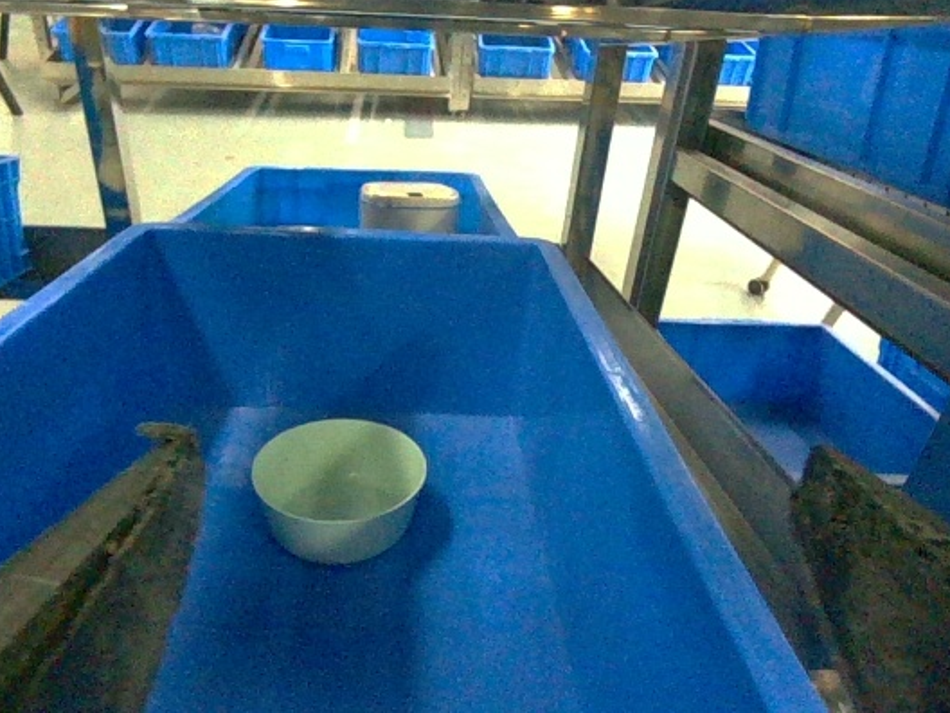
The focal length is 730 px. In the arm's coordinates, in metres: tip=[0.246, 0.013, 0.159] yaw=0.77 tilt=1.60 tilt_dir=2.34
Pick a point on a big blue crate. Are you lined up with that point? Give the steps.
Big blue crate: at (601, 442)
Going straight down, the gripper lands: below the picture
Error right in the picture ≈ 0.081 m
Error up in the picture ≈ 0.223 m
Picture right, in the arm's axes = (cos(yaw), sin(yaw)) = (cos(0.77), sin(0.77)) = (0.718, 0.696)
Picture up, in the arm's axes = (-sin(yaw), cos(yaw)) = (-0.696, 0.718)
Move = error right · picture right + error up · picture up = 0.081 · (0.718, 0.696) + 0.223 · (-0.696, 0.718) = (-0.097, 0.216) m
Target = tip + move = (0.246, 0.013) + (-0.097, 0.216) = (0.149, 0.229) m
Length of the move = √((-0.097)² + 0.216²) = 0.237 m
Lined up (within 0.02 m)? 0.237 ≥ 0.02, so no
